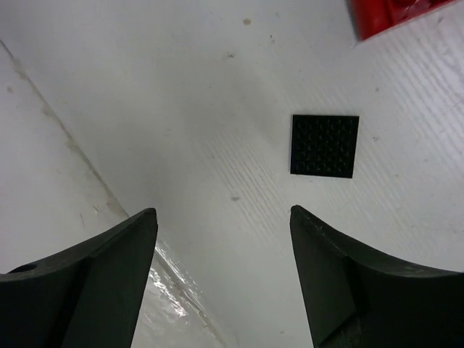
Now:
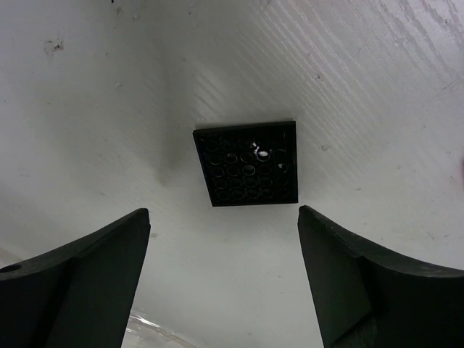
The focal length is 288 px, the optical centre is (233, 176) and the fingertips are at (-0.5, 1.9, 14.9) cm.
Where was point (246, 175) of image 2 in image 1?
[319, 151]
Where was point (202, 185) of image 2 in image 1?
[287, 156]
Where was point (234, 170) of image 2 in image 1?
[312, 146]
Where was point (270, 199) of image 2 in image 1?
[331, 173]
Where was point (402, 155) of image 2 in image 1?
[428, 151]
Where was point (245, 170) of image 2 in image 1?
[320, 147]
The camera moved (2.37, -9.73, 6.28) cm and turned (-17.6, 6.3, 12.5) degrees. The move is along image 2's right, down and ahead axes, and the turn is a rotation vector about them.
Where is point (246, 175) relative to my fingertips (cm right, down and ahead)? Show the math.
Same point in image 1: (319, 151)
Lens distortion: small
Without the rotation = (319, 151) rotated by (17.6, -6.3, -12.5) degrees = (274, 43)
Disparity in y = 43 − 175 = -132 px
Pixels from centre = 43 − 176 = -133 px
Depth = (focal length × move down − pixels from centre × move ahead) ÷ disparity = (288 × (-9.73) − (-133) × 6.28) ÷ (-132) = (-2802.24 − (-835.24)) ÷ (-132) = -1967 ÷ (-132) = 14.9 cm
Right of the camera = (x − centre x) × depth ÷ focal length = (246 − 233) × 14.9 ÷ 288 = 0.7 cm
Down from the camera = (y − centre y) × depth ÷ focal length = (175 − 176) × 14.9 ÷ 288 = -0.1 cm
Offset = (right, down, depth) − fingertips = (0.7, -0.1, 14.9) − (-0.5, 1.9, 14.9) = (1.2, -2.0, 0.0) cm
Would the fingertips close on that exact spot? maybe
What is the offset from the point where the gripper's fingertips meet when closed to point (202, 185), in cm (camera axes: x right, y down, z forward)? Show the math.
Same point in image 1: (287, 156)
Lens distortion: small
Without the rotation = (287, 156) rotated by (17.6, -6.3, -12.5) degrees = (242, 55)
Disparity in y = 55 − 185 = -130 px
Pixels from centre = 55 − 176 = -121 px
Depth = (focal length × move down − pixels from centre × move ahead) ÷ disparity = (288 × (-9.73) − (-121) × 6.28) ÷ (-130) = (-2802.24 − (-759.88)) ÷ (-130) = -2042.36 ÷ (-130) = 15.7 cm
Right of the camera = (x − centre x) × depth ÷ focal length = (202 − 233) × 15.7 ÷ 288 = -1.7 cm
Down from the camera = (y − centre y) × depth ÷ focal length = (185 − 176) × 15.7 ÷ 288 = 0.5 cm
Offset = (right, down, depth) − fingertips = (-1.7, 0.5, 15.7) − (-0.5, 1.9, 14.9) = (-1.2, -1.4, 0.8) cm
Would the fingertips close on that exact spot? no
